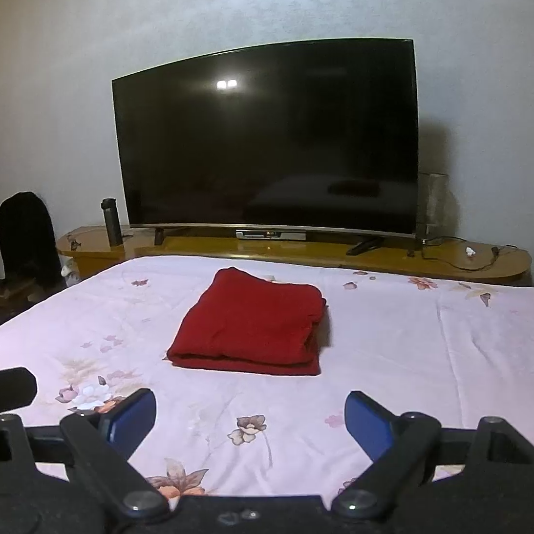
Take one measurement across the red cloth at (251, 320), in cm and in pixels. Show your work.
Actual span ≈ 21.3 cm
Opposite edges: (186, 315), (317, 326)
Apparent span = √((317 − 186)² + (326 − 315)²) = 131 px
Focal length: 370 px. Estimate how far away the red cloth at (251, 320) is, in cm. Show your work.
Distance = focal length × actual span / apparent span = 370 × 21.3 / 131 = 60.2 cm
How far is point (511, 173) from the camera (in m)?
1.14
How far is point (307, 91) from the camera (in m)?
1.07
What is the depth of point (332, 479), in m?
0.35
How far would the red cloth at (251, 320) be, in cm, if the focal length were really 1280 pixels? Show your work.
Distance = focal length × actual span / apparent span = 1280 × 21.3 / 131 = 208.1 cm
